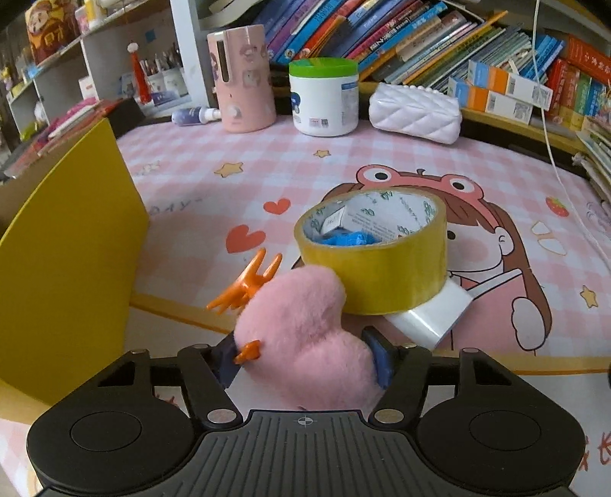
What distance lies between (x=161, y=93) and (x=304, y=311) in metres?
0.777

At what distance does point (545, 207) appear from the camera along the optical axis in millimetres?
247

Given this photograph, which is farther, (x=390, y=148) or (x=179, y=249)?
(x=390, y=148)

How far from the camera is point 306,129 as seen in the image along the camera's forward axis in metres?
0.351

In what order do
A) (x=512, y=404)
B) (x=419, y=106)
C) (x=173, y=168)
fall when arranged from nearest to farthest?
(x=512, y=404) → (x=419, y=106) → (x=173, y=168)

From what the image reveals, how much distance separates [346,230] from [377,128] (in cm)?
28.4

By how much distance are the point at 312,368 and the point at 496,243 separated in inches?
8.08

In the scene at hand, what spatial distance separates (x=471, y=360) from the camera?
8.2 centimetres

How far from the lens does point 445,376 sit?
8.3 cm

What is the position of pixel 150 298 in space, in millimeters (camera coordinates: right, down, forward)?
(-122, 27, 198)

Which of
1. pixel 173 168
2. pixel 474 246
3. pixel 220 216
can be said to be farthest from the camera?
pixel 173 168

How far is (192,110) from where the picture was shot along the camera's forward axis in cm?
42.6

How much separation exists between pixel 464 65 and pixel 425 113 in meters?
0.185

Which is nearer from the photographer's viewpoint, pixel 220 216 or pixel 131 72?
pixel 220 216

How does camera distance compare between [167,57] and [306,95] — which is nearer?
[306,95]

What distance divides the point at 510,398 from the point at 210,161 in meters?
0.374

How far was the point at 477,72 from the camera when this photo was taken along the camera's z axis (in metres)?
0.306

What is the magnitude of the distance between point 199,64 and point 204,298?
0.439 metres

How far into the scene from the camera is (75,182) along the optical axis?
0.137 meters

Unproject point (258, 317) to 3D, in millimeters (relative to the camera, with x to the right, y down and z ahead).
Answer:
(-21, 23, 119)

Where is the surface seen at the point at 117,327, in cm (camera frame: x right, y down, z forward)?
(-13.8, 4.6, 17.0)

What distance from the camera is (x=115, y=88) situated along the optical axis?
566 mm

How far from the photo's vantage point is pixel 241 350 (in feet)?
0.377
